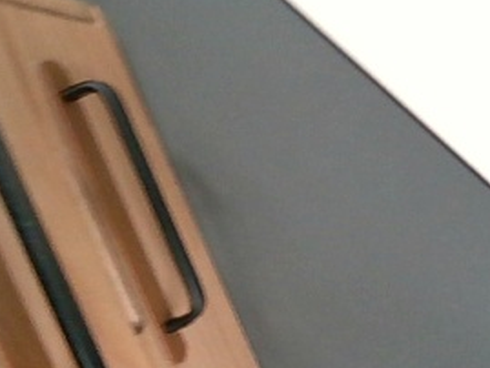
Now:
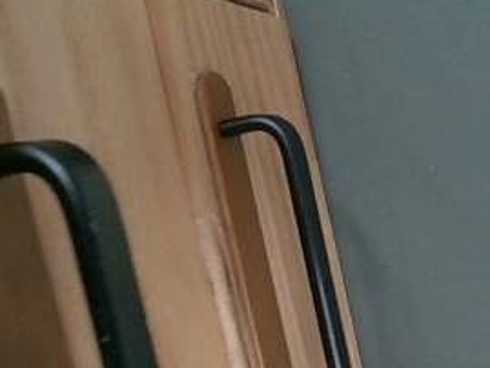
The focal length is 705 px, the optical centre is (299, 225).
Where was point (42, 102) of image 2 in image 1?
out of view
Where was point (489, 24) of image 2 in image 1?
[250, 5]
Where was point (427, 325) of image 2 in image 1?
[257, 230]
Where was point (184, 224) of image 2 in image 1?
[44, 152]
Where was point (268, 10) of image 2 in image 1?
[93, 21]
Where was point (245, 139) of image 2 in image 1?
[82, 102]
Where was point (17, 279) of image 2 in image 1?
out of view
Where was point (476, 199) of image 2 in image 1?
[269, 130]
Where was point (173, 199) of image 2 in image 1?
[34, 136]
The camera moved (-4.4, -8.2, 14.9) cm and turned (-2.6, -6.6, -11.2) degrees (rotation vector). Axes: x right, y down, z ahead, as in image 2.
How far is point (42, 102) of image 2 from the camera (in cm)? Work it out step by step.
In image 1: out of view, so can't triangulate
Depth ≈ 19.3 cm
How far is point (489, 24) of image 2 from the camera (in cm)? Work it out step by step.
In image 1: (250, 5)
Lens distortion: small
With the camera's turn undone = (250, 5) rotated by (2.6, 6.6, 11.2) degrees = (378, -28)
Parallax in x = 378 − 489 = -111 px
Pixels from centre = 378 − 299 = 79 px
Depth = (focal length × move right − pixels from centre × move ahead) / parallax = (705 × (-4.4) − 79 × 14.9) / (-111) = (-3102 − 1177.1) / (-111) = -4279.1 / (-111) = 38.6 cm
